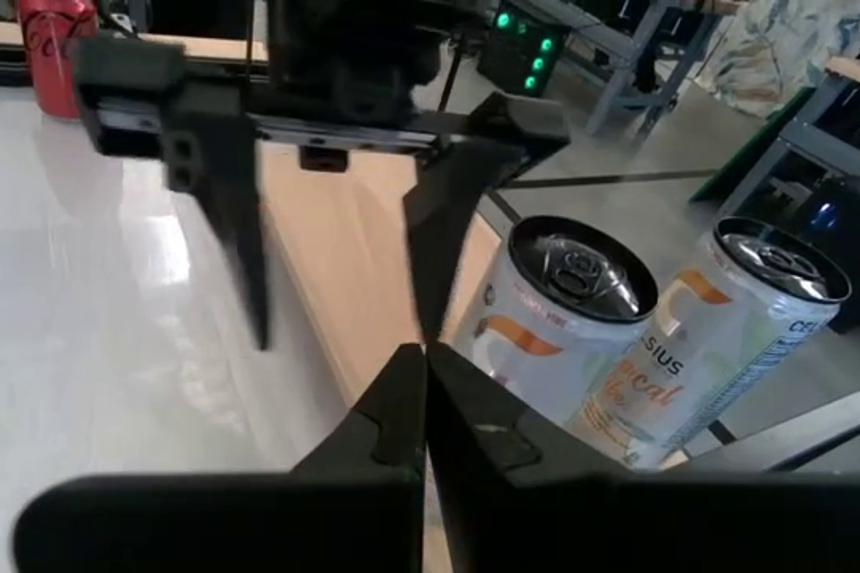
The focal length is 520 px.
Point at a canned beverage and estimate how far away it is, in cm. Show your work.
Location: (553, 323)
Edges: (492, 262), (619, 357)
Span in pixels = √((619 - 492)² + (357 - 262)²) = 159 px
Real span ≈ 5.4 cm
Distance from the camera = focal length · real span / span in pixels = 520 · 5.4 / 159 = 17.7 cm
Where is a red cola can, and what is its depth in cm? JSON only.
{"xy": [50, 46], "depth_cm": 48.4}
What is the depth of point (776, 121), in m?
2.39
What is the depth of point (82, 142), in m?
0.52
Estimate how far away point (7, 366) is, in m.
0.32
